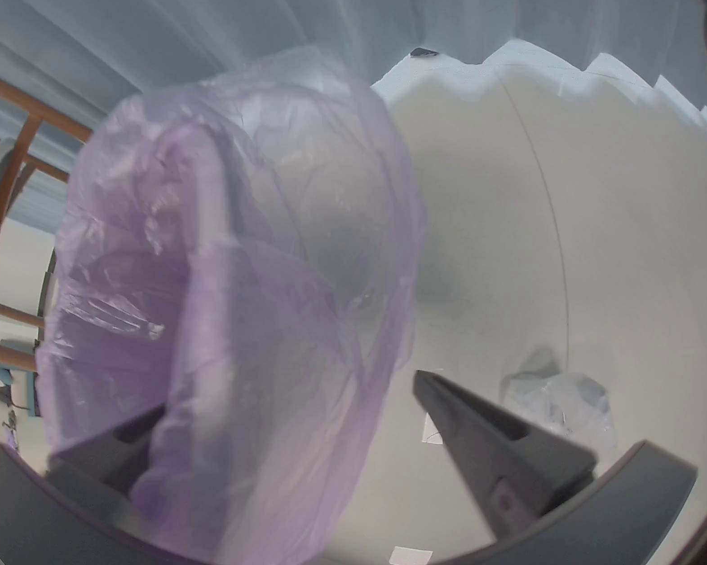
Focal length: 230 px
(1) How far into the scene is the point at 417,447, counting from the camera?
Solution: Somewhere near 22.0 cm.
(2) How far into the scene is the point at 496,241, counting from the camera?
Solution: Somewhere near 24.0 cm.
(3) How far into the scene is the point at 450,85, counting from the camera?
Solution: Somewhere near 28.2 cm.
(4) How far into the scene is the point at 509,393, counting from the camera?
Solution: Somewhere near 20.3 cm.
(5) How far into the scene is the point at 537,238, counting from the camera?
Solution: Somewhere near 22.3 cm.
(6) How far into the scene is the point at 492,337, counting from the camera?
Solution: Somewhere near 22.4 cm.
